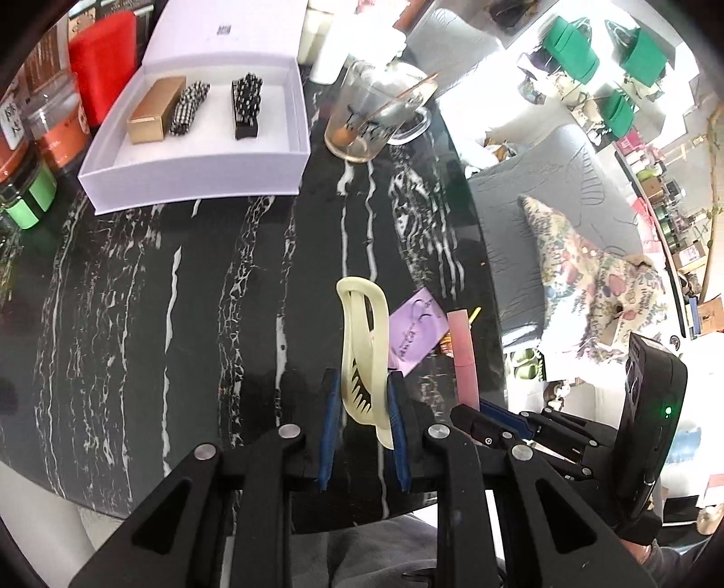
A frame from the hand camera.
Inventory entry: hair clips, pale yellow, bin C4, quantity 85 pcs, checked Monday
Does point (x=171, y=196) fall at a range of less than 290 mm from the camera? Yes or no?
Answer:
Yes.
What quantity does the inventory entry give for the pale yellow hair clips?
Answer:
The entry gives a quantity of 85 pcs.
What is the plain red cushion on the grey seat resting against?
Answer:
The cushion on the grey seat isn't plain red; it is pale with a floral pattern.
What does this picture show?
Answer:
It shows a gripper's view of a black marble-patterned table with a pale yellow plastic item, an open box, a glass mug and other household things on it.
Report the point-to-point distance between the floral cushion at (x=588, y=271) and the open white box at (x=198, y=131).
Answer:
Approx. 563 mm.
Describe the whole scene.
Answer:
A gripper with blue-lined jaws is at a dark, white-veined marble table, with a pale yellow toothed plastic item between the jaws. An open pale box, a clear glass mug, some jars and a purple card are also on the table. A grey seat with a floral cushion and a cluttered room are visible to the right.
